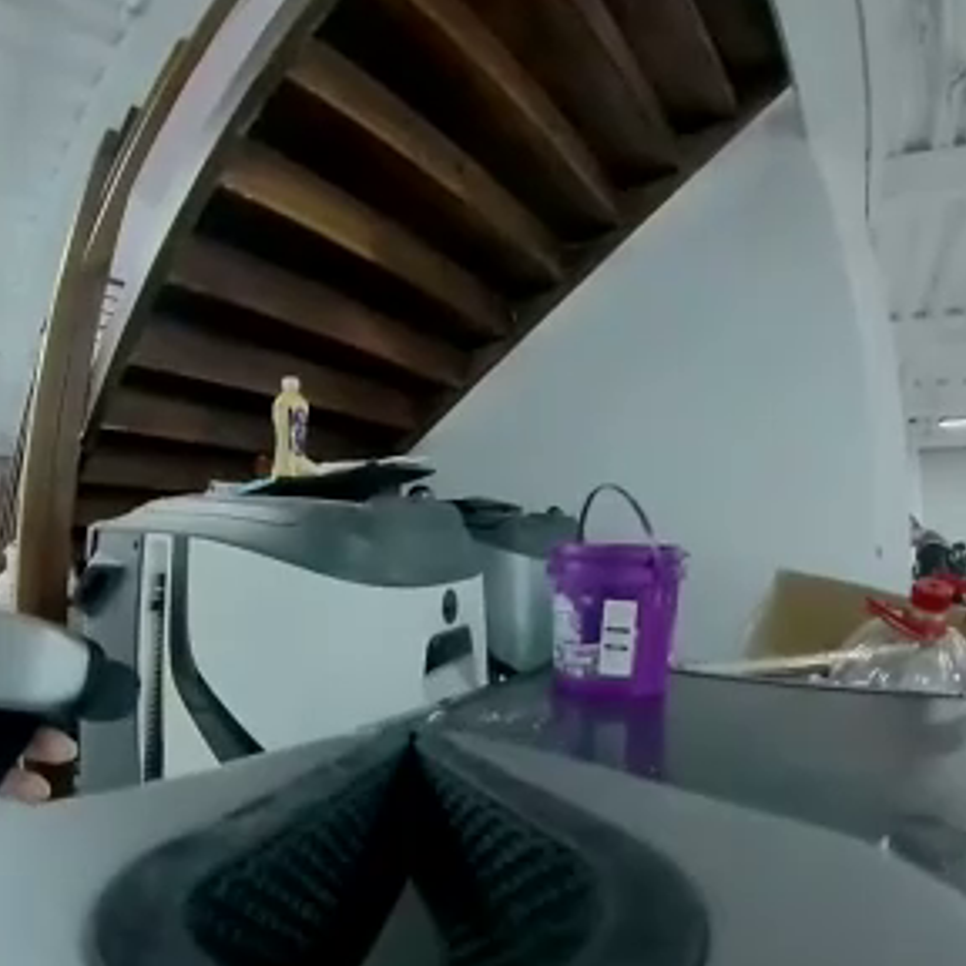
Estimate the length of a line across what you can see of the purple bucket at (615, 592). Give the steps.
Real span ≈ 14.1 cm
Edge pixels: (555, 592), (679, 592)
Apparent span = 679 − 555 = 124 px
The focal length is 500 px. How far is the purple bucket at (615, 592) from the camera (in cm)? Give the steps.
Depth = focal length × real span / apparent span = 500 × 14.1 / 124 = 56.9 cm
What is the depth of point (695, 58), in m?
1.107
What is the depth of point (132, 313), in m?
1.148
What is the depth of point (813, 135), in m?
1.238
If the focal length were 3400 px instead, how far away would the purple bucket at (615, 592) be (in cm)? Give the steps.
Depth = focal length × real span / apparent span = 3400 × 14.1 / 124 = 386.6 cm
